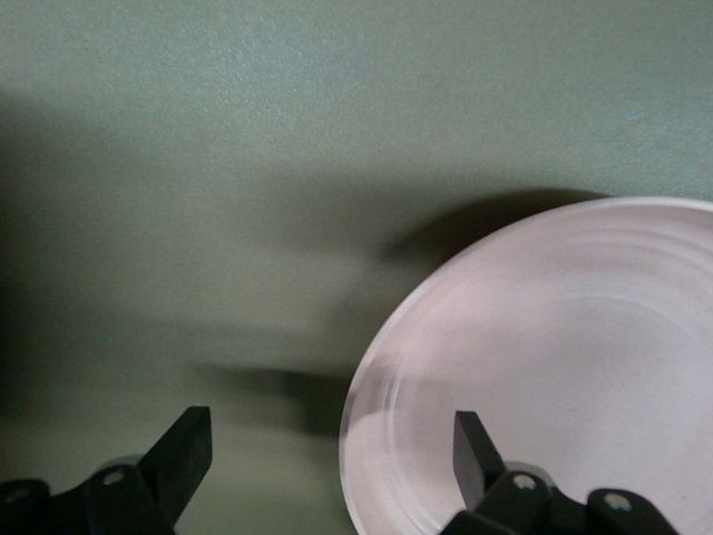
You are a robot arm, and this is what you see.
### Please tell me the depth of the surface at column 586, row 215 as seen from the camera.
That's 6.0 inches.

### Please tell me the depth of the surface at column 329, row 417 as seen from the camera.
That's 7.4 inches.

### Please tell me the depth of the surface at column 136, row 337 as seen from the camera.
That's 7.0 inches.

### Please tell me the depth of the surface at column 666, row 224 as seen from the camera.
That's 6.1 inches.

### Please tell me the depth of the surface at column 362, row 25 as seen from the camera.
That's 5.7 inches.

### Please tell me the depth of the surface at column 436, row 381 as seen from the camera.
That's 7.1 inches.

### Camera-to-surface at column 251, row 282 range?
About 6.7 inches from the camera.

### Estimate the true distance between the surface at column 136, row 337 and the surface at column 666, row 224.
Best guess: 8.3 inches.

